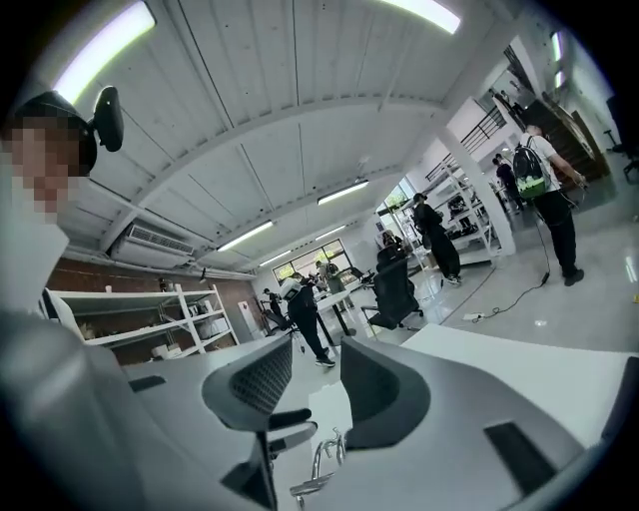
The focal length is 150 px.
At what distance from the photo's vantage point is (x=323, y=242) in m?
4.302

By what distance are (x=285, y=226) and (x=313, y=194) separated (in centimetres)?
109.8

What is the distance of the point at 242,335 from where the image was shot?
10.225 ft

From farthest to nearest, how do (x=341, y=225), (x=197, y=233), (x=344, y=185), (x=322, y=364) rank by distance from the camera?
(x=341, y=225) > (x=344, y=185) > (x=197, y=233) > (x=322, y=364)

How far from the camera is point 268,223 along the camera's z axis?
2643 millimetres

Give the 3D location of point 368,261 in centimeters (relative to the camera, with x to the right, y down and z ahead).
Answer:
(151.1, -2.0, 422.5)

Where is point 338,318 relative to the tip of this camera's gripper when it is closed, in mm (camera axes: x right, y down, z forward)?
(412, 960, 2511)

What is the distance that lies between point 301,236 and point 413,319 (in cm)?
332.5

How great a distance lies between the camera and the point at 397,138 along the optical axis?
2.195m

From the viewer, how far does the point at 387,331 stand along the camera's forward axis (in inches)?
78.61

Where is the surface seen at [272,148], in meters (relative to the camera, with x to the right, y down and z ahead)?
(-0.561, -1.451, 1.604)

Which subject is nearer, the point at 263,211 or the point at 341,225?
the point at 263,211

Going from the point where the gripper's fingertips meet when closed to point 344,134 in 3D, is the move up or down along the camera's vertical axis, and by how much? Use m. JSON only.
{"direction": "up", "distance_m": 1.946}

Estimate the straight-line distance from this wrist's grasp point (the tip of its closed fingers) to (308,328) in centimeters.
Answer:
214.5

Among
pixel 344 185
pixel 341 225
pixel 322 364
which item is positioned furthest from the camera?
pixel 341 225

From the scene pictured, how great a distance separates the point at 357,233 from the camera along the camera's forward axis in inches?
170.89

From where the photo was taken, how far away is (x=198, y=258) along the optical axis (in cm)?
270.1

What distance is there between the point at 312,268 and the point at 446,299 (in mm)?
3151

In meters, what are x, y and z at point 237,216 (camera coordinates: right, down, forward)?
(-1.457, -0.859, 2.530)

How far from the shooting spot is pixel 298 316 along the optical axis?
2075 mm

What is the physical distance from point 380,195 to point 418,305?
12.378ft

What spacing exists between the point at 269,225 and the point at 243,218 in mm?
550

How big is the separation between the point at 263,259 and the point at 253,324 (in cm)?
177.8

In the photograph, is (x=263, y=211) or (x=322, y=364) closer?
(x=322, y=364)

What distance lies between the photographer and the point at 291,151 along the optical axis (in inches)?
70.18

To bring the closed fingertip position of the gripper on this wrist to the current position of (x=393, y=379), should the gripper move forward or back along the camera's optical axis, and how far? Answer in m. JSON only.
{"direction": "back", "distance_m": 0.060}
